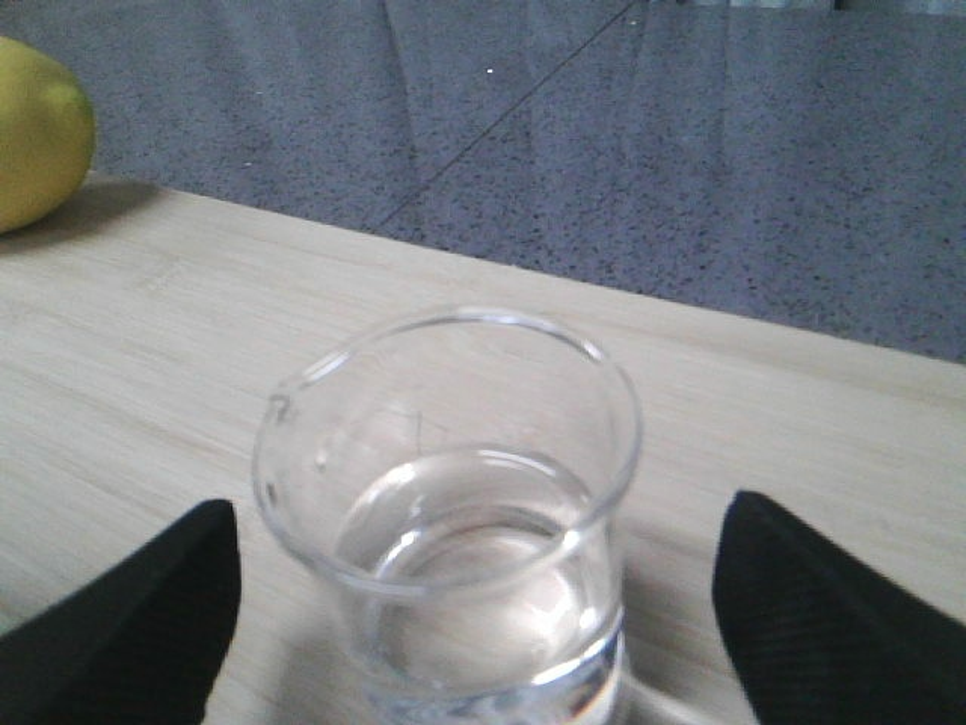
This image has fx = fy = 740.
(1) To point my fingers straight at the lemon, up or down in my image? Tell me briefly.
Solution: The gripper should go up.
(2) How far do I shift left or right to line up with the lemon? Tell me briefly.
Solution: 14.6 centimeters left to line up with the lemon.
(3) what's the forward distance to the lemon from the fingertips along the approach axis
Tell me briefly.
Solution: It's 16.4 centimeters.
